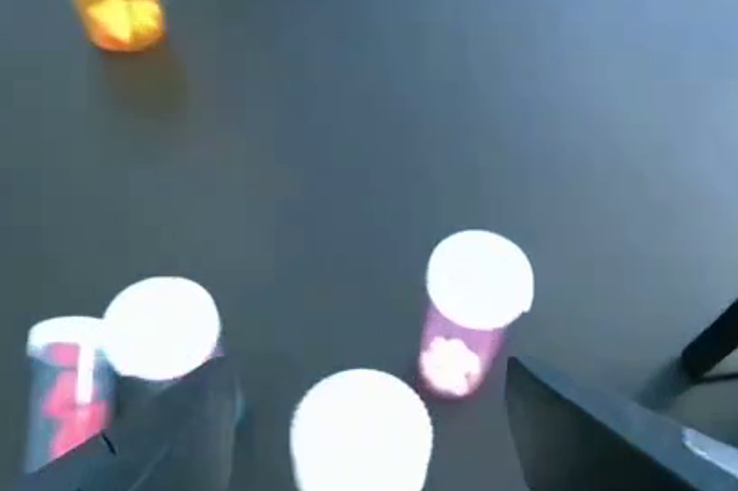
> Suppose something hits the orange bottle seen at (133, 24) on the side opposite the white cap seen at (480, 275). Does the orange bottle seen at (133, 24) move right or left in the image?
right
> For the white cap seen at (480, 275) to be deleted by the crop, which half of the frame should be trimmed off, left or right?
right
> Which direction, left or right, would you tug the orange bottle seen at (133, 24) to get it farther from the middle of the image?
left
